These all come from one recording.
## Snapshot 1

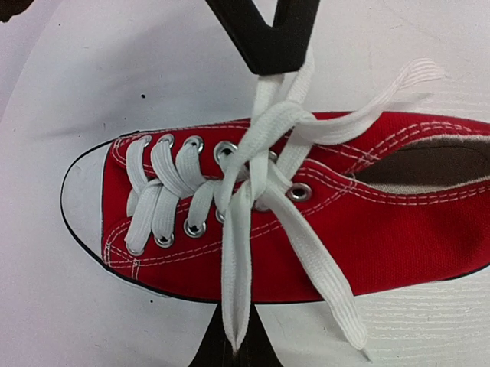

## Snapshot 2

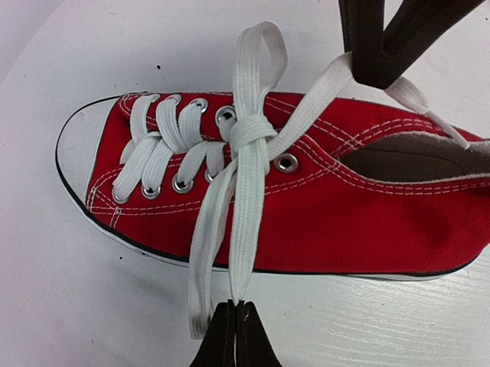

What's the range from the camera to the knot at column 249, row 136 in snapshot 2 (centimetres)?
~8.5 cm
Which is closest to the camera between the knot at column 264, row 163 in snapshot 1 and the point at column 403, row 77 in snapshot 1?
the knot at column 264, row 163 in snapshot 1
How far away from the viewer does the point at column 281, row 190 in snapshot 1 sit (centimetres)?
~8.4 cm
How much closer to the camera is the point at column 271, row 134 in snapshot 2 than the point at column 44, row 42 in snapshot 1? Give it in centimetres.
25.2 cm
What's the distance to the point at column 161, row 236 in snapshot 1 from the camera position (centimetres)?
~11.0 cm
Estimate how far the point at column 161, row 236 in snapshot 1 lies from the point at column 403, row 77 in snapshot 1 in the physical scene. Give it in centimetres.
~16.0 cm
